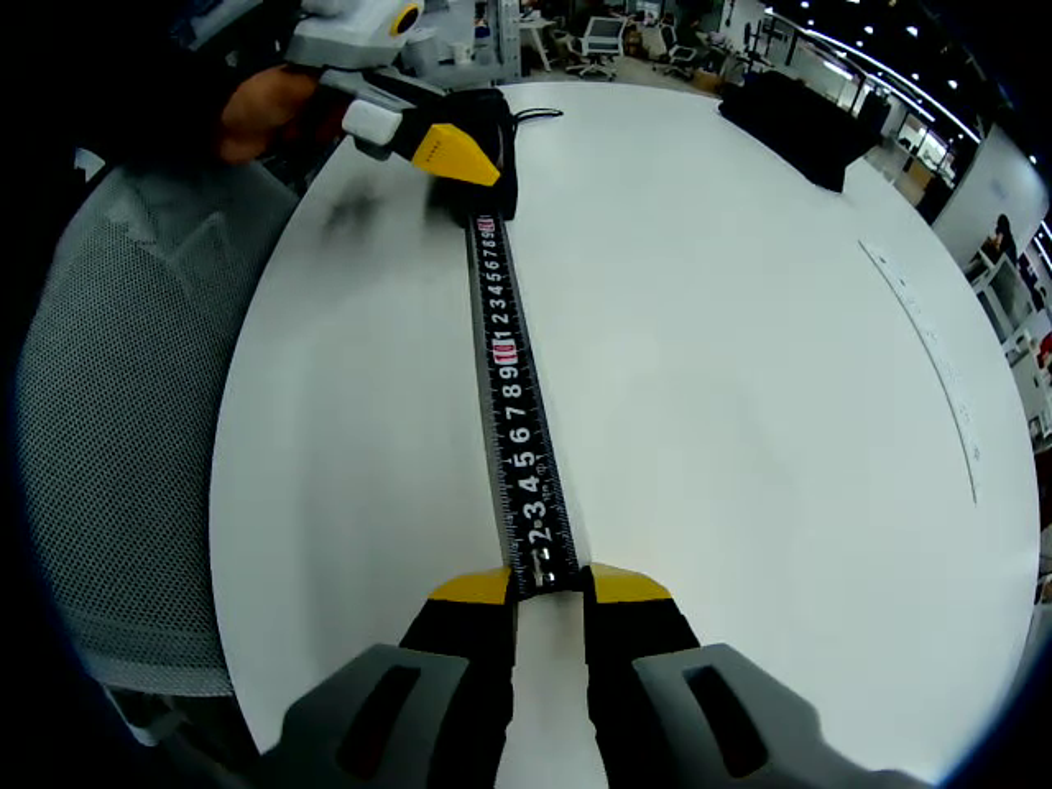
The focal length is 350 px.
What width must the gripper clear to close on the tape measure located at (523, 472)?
0.023 m
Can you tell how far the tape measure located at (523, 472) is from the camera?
0.126 m
